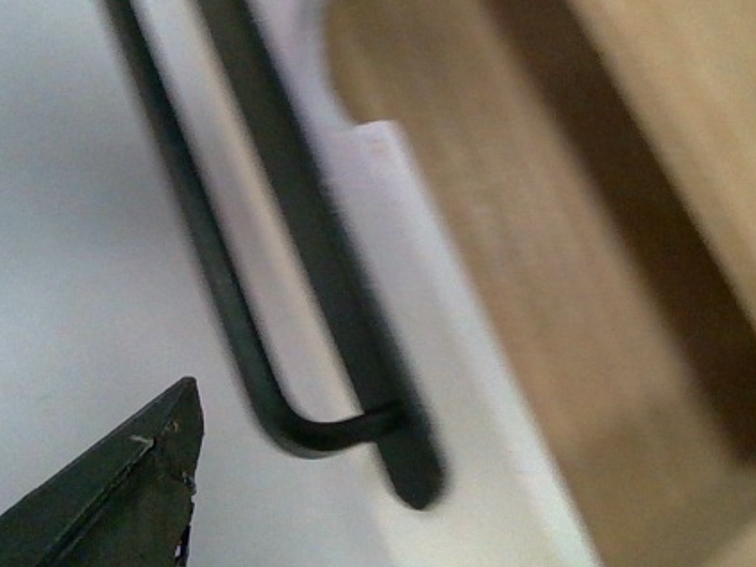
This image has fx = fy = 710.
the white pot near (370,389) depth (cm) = no white pot visible
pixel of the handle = (211,251)
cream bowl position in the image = cream bowl not visible
